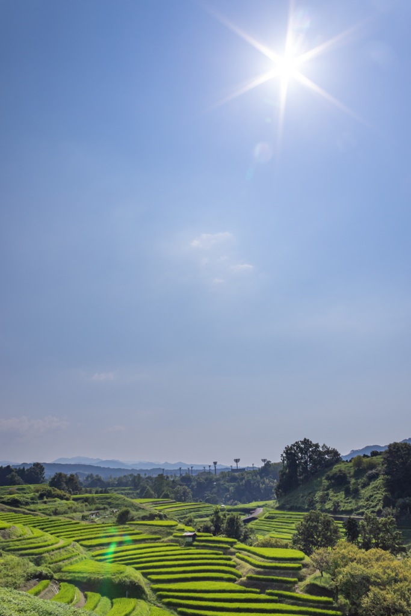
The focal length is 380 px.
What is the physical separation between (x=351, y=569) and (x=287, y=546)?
23560mm

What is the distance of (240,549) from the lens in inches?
2087

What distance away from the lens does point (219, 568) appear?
150 ft

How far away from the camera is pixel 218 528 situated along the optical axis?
6644cm

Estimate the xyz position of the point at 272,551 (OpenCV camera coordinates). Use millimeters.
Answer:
(8622, 31498, 48500)

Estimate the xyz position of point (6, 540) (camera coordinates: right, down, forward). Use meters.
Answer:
(-28.23, 32.96, 53.25)

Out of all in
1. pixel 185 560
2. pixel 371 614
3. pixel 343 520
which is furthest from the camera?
pixel 343 520

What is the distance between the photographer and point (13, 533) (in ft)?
186

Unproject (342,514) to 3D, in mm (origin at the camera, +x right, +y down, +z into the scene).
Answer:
(27319, 41038, 74812)

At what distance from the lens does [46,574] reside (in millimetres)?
42500

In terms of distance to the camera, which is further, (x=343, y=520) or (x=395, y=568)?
(x=343, y=520)

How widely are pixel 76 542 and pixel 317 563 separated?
38.6 meters

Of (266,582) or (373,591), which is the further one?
(266,582)

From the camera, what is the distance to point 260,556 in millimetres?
47375

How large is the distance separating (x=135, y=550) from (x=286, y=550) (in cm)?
2122

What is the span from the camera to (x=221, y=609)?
117 feet

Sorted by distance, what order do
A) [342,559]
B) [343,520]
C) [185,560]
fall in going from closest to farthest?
1. [342,559]
2. [185,560]
3. [343,520]

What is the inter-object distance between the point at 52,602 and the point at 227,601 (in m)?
17.8

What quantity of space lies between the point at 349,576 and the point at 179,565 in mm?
23092

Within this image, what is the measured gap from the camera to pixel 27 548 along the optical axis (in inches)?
1987

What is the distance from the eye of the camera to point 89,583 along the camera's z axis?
41.7 m

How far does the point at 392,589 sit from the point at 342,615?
20.4ft
